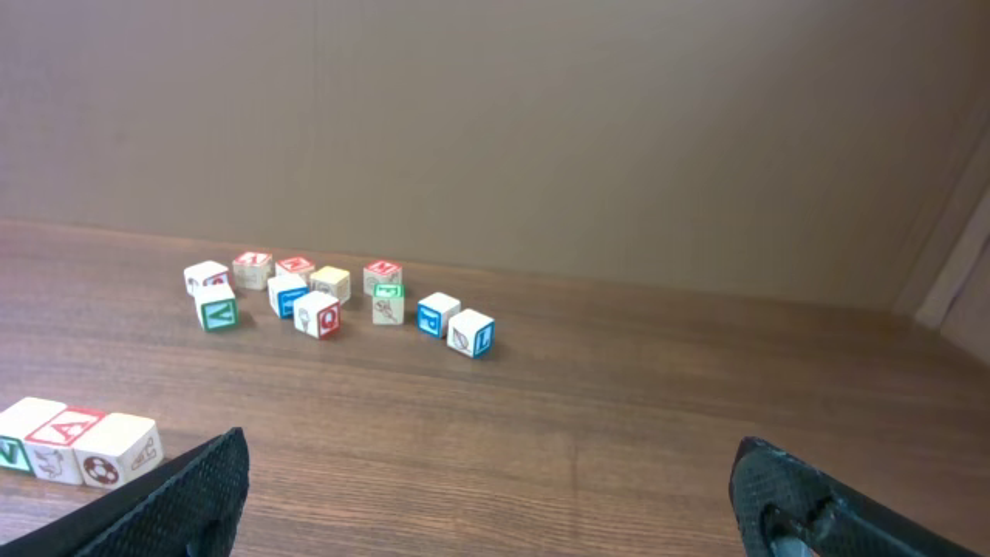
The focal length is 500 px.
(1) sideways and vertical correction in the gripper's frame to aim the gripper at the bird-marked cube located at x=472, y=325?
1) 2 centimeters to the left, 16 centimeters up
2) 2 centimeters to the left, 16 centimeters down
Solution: 2
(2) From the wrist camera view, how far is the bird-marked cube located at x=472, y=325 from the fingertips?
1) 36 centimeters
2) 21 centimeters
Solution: 1
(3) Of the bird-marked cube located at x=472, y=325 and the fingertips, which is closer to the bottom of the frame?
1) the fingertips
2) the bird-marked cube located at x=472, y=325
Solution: 1
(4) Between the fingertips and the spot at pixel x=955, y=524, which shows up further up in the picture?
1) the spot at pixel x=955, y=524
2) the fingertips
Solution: 2
